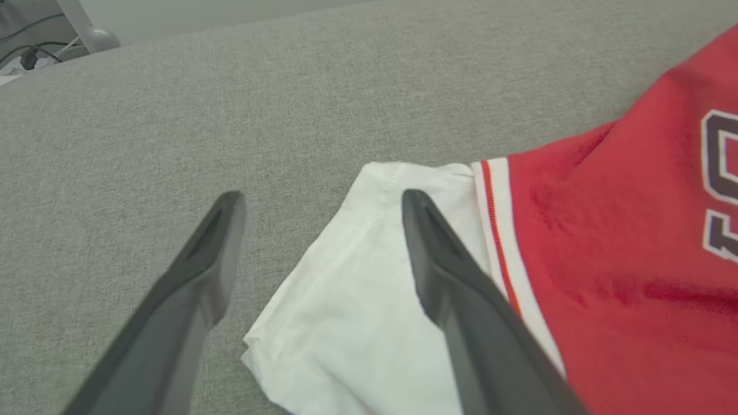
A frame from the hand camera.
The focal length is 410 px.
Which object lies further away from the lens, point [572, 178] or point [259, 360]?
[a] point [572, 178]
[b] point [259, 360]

[a] point [572, 178]

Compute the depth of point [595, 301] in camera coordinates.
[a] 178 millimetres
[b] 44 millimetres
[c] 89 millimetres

[a] 178 millimetres

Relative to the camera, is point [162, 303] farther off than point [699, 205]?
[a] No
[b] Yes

[a] No

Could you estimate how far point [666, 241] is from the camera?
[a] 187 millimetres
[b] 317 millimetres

[a] 187 millimetres

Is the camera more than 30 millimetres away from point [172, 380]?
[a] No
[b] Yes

[b] Yes

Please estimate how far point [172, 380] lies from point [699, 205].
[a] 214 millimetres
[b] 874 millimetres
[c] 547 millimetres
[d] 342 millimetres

[a] 214 millimetres

